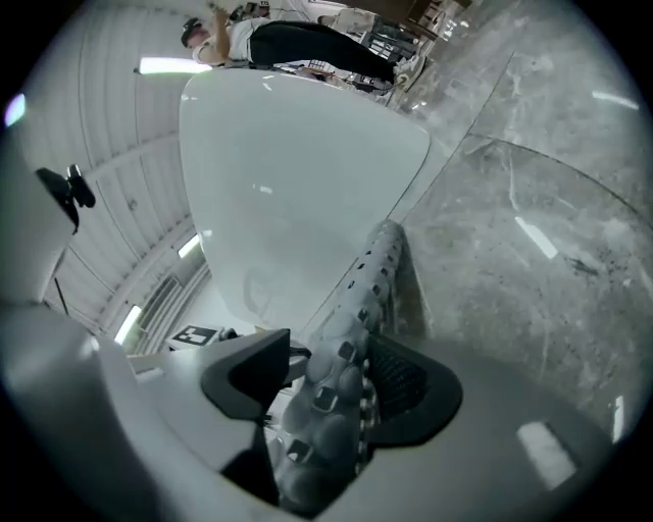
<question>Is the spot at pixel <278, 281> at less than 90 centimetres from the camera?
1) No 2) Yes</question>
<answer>2</answer>
